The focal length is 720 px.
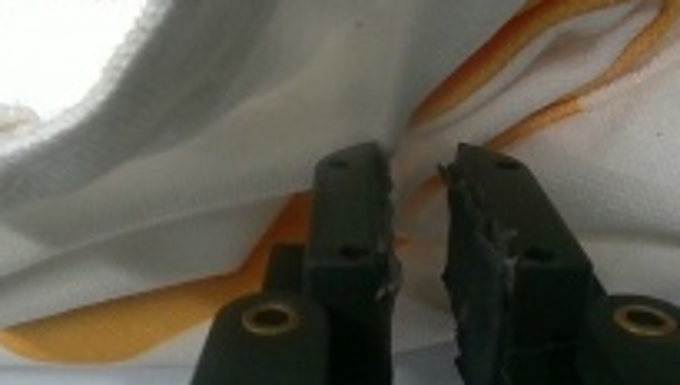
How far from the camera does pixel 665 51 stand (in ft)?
0.361

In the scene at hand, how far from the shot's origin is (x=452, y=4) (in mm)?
88

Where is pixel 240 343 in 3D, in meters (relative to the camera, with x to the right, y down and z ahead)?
(-0.009, 0.014, 0.067)

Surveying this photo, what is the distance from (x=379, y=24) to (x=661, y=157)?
0.153 feet

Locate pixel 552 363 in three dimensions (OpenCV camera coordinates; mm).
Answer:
(22, 17, 74)

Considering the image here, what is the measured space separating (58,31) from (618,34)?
8.3cm

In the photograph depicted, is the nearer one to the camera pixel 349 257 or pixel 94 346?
pixel 349 257

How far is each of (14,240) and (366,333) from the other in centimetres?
5.1

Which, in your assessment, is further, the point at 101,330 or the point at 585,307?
the point at 101,330

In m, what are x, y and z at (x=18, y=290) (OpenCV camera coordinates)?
(-0.047, 0.014, 0.105)

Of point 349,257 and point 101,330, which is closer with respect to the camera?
point 349,257

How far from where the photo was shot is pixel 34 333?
121mm

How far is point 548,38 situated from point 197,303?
67mm

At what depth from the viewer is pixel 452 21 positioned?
91mm

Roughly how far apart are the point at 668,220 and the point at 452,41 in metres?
0.041

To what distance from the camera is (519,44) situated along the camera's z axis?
0.346 feet

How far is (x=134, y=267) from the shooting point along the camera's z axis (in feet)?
0.352

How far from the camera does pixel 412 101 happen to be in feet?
0.301

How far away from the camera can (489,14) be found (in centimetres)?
9.1

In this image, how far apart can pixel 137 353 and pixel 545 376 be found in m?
0.071

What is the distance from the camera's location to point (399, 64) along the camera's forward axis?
96 millimetres
